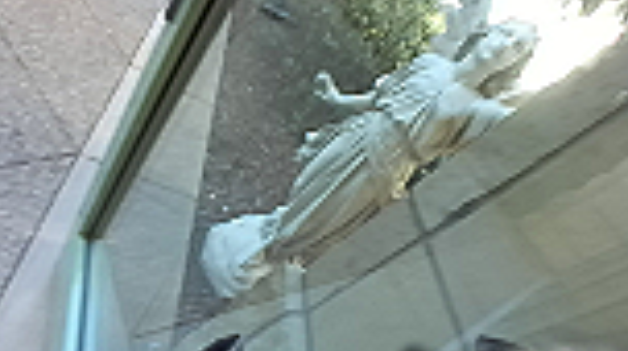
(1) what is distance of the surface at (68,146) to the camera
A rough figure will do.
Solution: roughly 1.4 m
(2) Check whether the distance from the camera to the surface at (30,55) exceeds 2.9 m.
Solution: nope
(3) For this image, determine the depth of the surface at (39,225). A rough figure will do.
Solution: roughly 1.2 m
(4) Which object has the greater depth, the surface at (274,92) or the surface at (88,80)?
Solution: the surface at (88,80)
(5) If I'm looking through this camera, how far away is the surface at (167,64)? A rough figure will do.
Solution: roughly 0.7 m
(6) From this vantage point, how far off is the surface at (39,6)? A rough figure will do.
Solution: roughly 1.7 m
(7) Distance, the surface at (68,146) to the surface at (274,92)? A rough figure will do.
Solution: roughly 1.3 m
